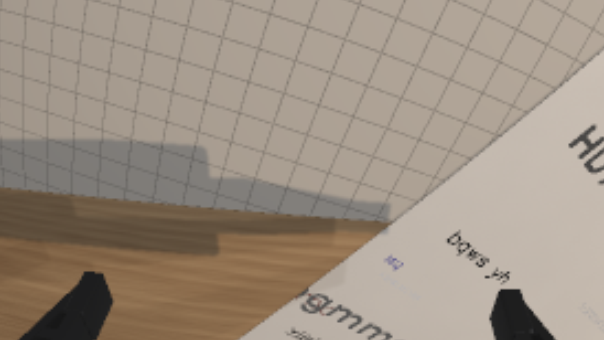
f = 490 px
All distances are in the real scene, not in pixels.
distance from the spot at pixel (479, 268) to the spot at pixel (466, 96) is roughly seven centimetres
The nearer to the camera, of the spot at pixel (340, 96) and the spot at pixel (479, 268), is the spot at pixel (340, 96).
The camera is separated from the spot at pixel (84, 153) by fourteen centimetres.
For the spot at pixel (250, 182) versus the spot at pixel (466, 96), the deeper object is the spot at pixel (250, 182).
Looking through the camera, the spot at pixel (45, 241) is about seventeen centimetres away.
